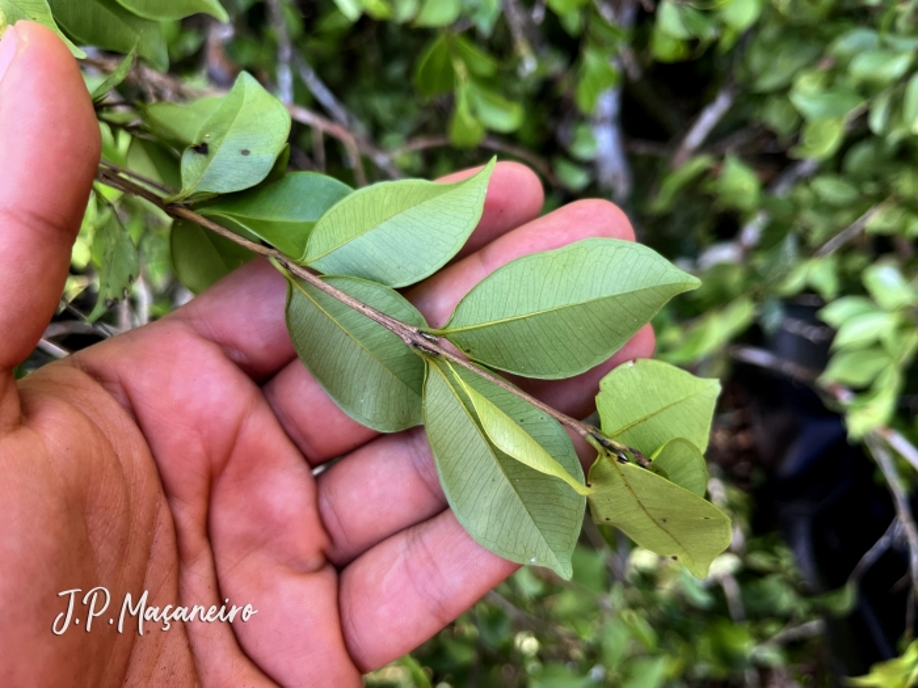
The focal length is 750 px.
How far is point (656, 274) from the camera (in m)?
0.146
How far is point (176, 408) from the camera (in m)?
0.180
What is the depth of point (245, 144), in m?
0.153
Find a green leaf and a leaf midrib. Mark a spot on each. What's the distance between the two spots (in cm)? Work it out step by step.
Green leaf: pixel (563, 307), depth ~ 14.9 cm
Leaf midrib: pixel (548, 311), depth ~ 15.0 cm
Gap in the image plane ~ 0.3 cm
Depth gap = 15.0 - 14.9 = 0.1 cm
Distance = sqrt(gap in the image plane**2 + depth gap**2) = sqrt(0.3**2 + 0.1**2) = 0.3 cm
